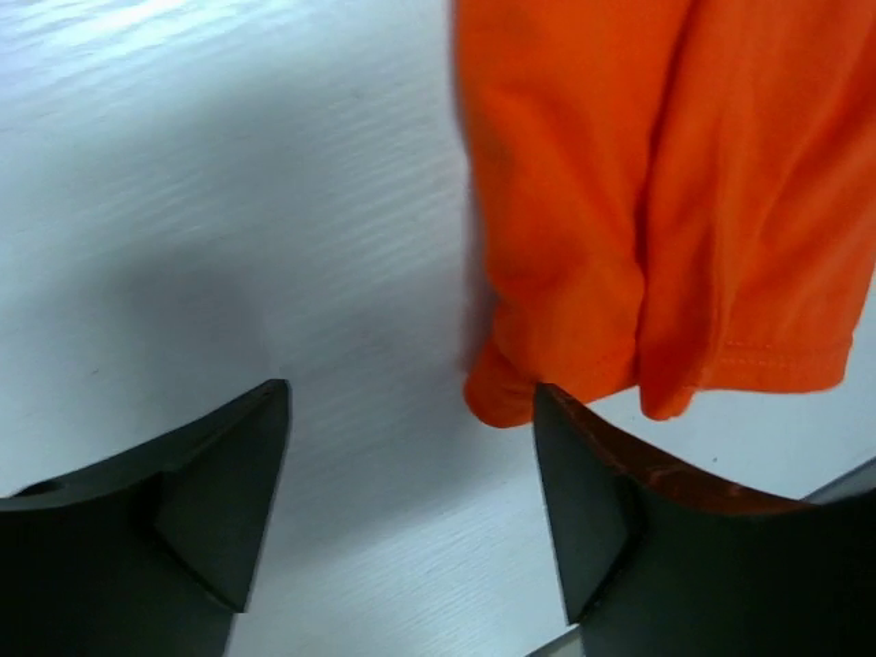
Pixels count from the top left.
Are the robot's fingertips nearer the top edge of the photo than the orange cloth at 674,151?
no
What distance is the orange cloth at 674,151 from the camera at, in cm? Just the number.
14.9
